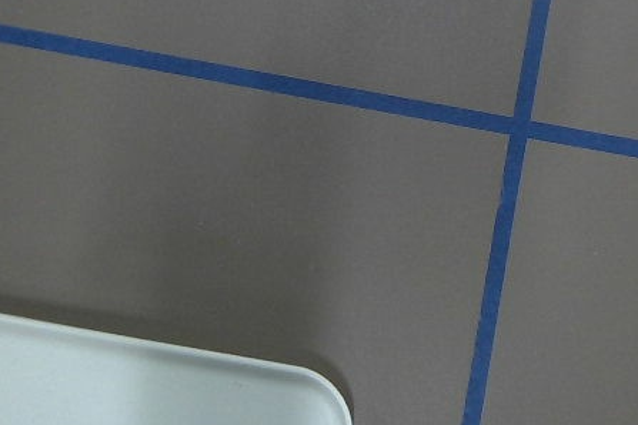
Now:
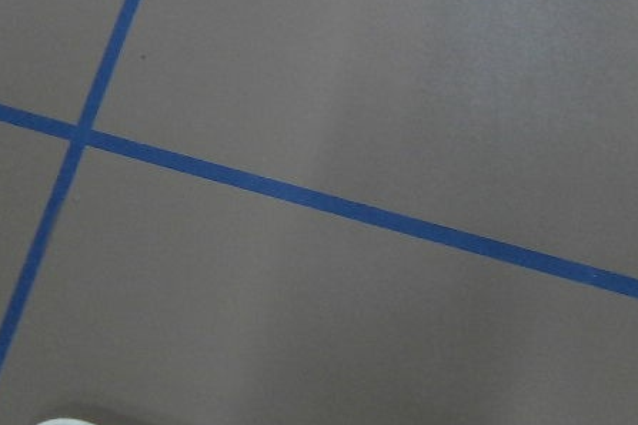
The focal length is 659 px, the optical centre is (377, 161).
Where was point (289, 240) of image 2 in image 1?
[58, 85]
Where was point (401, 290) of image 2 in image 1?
[176, 124]
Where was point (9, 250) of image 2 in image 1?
out of view
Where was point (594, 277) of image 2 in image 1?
[360, 97]
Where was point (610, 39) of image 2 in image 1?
out of view
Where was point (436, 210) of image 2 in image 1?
[205, 44]
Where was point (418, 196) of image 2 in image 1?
[187, 31]
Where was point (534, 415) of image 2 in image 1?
[309, 228]
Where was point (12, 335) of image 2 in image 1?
out of view
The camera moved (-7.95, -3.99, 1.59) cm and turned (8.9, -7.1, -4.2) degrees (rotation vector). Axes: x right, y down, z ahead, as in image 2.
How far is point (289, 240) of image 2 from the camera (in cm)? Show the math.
Same point in image 1: (58, 85)
Lens distortion: small
Without the rotation = (58, 85) rotated by (-8.9, 7.1, 4.2) degrees = (158, 170)
Disparity in x = 158 − 289 = -131 px
Pixels from centre = 158 − 377 = -219 px
Depth = (focal length × move right − pixels from centre × move ahead) / disparity = (659 × (-7.95) − (-219) × 1.59) / (-131) = (-5239.05 − (-348.21)) / (-131) = -4890.84 / (-131) = 37.3 cm
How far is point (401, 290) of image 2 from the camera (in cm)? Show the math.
Same point in image 1: (176, 124)
Lens distortion: small
Without the rotation = (176, 124) rotated by (-8.9, 7.1, 4.2) degrees = (262, 215)
Disparity in x = 262 − 401 = -139 px
Pixels from centre = 262 − 377 = -115 px
Depth = (focal length × move right − pixels from centre × move ahead) / disparity = (659 × (-7.95) − (-115) × 1.59) / (-139) = (-5239.05 − (-182.85)) / (-139) = -5056.2 / (-139) = 36.4 cm
